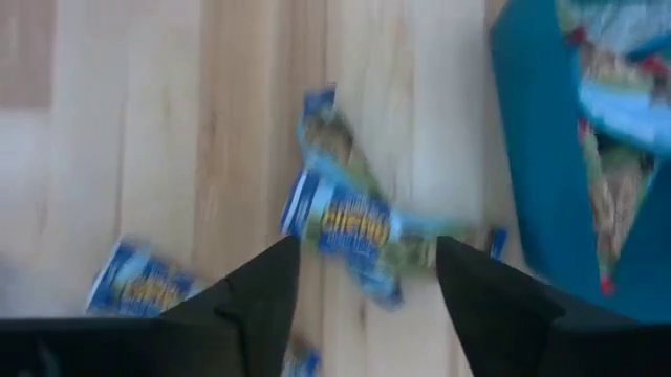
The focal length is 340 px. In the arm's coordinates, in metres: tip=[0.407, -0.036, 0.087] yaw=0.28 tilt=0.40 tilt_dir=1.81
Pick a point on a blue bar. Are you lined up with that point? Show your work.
Blue bar: at (351, 222)
Spot straight below the gripper: (355, 233)
Gap right in the image ≈ -0.002 m
Gap up in the image ≈ 0.006 m
Image right, in the arm's axes = (cos(yaw), sin(yaw)) = (cos(0.28), sin(0.28)) = (0.961, 0.276)
Image up, in the arm's axes = (-sin(yaw), cos(yaw)) = (-0.276, 0.961)
Move = gap right · image right + gap up · image up = -0.002 · (0.961, 0.276) + 0.006 · (-0.276, 0.961) = (-0.004, 0.005) m
Goal = tip + move = (0.407, -0.036) + (-0.004, 0.005) = (0.403, -0.031) m
Distance to move = √((-0.004)² + 0.005²) = 0.006 m
Lined up (within 0.02 m)? 0.006 < 0.02, so yes
